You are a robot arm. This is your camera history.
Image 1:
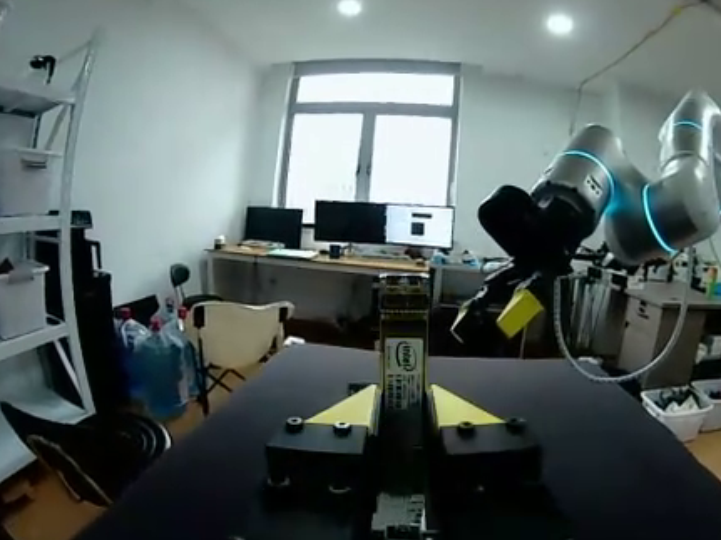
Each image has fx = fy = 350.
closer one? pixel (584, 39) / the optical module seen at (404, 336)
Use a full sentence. Of the two, pixel (584, 39) and the optical module seen at (404, 336), the one nearest the camera is the optical module seen at (404, 336).
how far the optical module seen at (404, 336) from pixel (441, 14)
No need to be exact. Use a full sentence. The Euclidean distance from the optical module seen at (404, 336) to pixel (441, 14) measures 2.7 metres.
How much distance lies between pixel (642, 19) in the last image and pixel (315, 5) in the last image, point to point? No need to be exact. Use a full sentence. The actual distance between pixel (642, 19) in the last image and pixel (315, 5) in the last image is close to 2.3 metres.
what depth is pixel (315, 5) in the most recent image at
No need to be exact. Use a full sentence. The camera is separated from pixel (315, 5) in the most recent image by 2.0 metres.
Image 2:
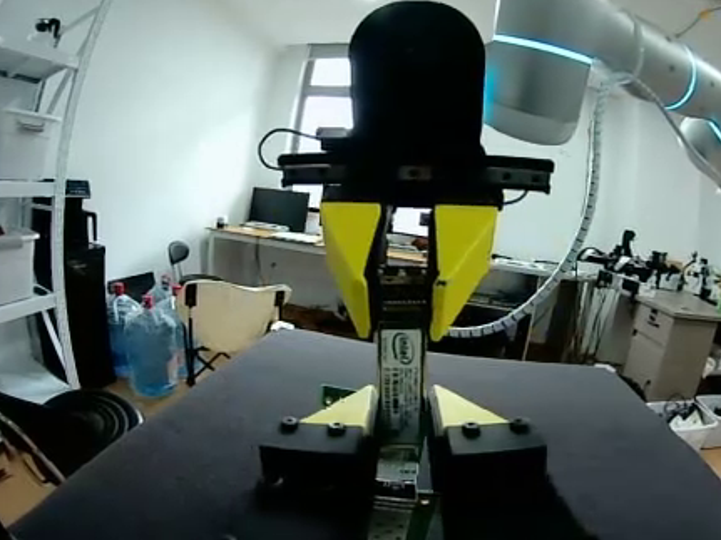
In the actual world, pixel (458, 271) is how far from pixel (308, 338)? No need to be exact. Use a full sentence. Measured point to point, pixel (458, 271) and pixel (308, 338) are 0.6 metres apart.
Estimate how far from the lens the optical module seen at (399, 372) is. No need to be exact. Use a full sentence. In this image, the depth of the optical module seen at (399, 372) is roughly 0.1 metres.
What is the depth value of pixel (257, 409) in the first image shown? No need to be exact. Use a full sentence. The distance from the camera to pixel (257, 409) in the first image shown is 0.5 metres.
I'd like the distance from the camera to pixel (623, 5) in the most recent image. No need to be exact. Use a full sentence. Pixel (623, 5) in the most recent image lies at roughly 1.2 metres from the camera.
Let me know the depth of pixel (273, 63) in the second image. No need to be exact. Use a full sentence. The photo places pixel (273, 63) in the second image at a depth of 3.0 metres.
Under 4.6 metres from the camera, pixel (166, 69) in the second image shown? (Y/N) Y.
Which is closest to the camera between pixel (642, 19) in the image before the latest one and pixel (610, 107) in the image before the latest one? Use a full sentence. Weighing pixel (642, 19) in the image before the latest one against pixel (610, 107) in the image before the latest one for camera distance, the nearer is pixel (642, 19) in the image before the latest one.
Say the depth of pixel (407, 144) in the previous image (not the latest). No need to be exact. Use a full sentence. Relative to the camera, pixel (407, 144) in the previous image (not the latest) sits at a depth of 3.1 metres.
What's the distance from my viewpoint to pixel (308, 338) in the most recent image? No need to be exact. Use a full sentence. From the lens, pixel (308, 338) in the most recent image is about 0.7 metres away.
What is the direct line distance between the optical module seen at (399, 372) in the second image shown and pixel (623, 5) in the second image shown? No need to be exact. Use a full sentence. The straight-line distance between the optical module seen at (399, 372) in the second image shown and pixel (623, 5) in the second image shown is 2.5 metres.
